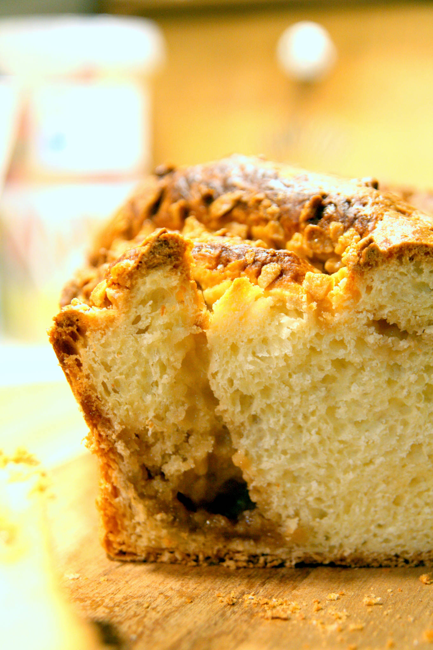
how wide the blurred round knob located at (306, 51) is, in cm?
3

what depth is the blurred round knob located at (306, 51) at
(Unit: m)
0.48

